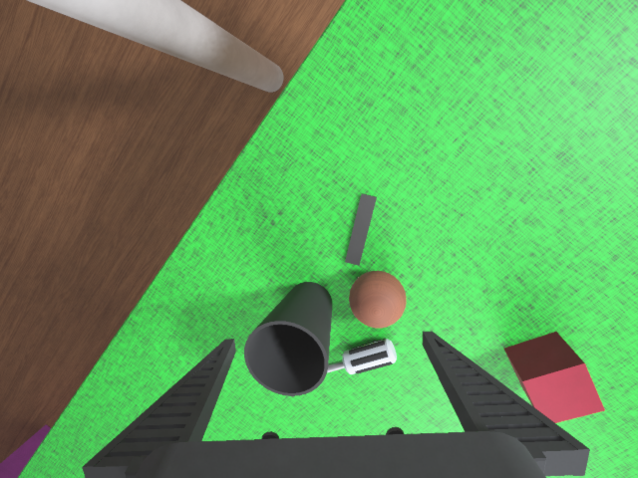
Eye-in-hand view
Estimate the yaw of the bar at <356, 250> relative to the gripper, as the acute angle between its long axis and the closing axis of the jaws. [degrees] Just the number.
76
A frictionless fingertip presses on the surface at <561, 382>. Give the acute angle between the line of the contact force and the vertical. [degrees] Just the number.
0
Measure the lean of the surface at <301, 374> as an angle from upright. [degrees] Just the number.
6
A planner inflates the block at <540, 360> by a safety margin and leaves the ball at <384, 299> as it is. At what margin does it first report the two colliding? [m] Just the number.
0.120
